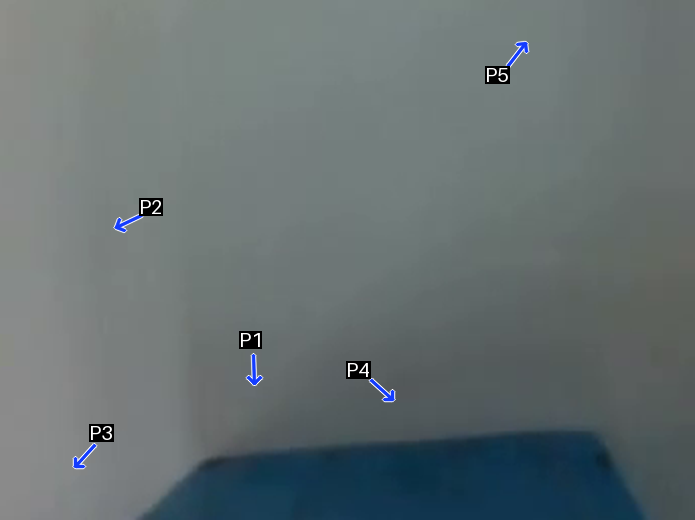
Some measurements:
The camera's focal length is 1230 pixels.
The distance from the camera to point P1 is 0.158 meters.
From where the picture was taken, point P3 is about 0.161 meters away.
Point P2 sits 0.160 meters from the camera.
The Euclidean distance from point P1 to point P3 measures 0.026 meters.
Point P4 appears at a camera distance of 0.156 meters.
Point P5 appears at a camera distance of 0.152 meters.
